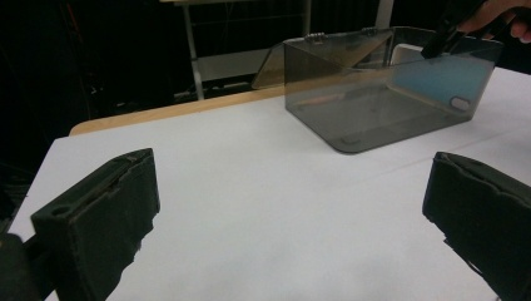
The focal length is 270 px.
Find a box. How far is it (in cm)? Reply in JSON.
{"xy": [373, 95], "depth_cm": 27.8}
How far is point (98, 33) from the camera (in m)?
1.509
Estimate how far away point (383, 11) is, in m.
2.026
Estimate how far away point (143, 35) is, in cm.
145.7
